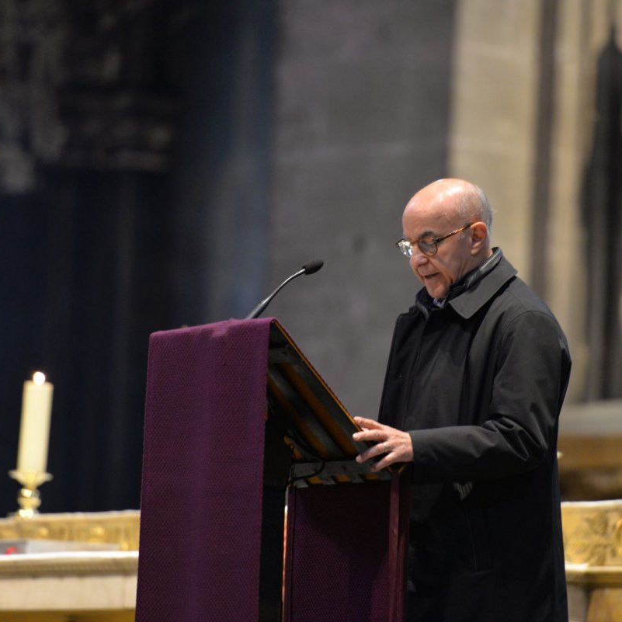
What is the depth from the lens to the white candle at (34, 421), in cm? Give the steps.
Edges: (39, 371), (31, 472)
Physical size parallel to the image plane ≈ 35.1 cm
Size in the image = sqrt((39 - 31)^2 + (472 - 371)^2) = 101 px
Focal length ≈ 3680 px
Distance = focal length * physical size / size in the image = 3680 * 35.1 / 101 = 1278.9 cm
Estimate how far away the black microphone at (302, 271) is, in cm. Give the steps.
Edges: (246, 318), (321, 260)
Physical size parallel to the image plane ≈ 19.7 cm
Size in the image = sqrt((321 - 246)^2 + (318 - 260)^2) = 95 px
Distance = focal length * physical size / size in the image = 3680 * 19.7 / 95 = 763.1 cm
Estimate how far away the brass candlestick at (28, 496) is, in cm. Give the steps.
Edges: (30, 470), (30, 517)
Physical size parallel to the image plane ≈ 16.6 cm
Size in the image = 517 - 470 = 47 px
Distance = focal length * physical size / size in the image = 3680 * 16.6 / 47 = 1299.7 cm
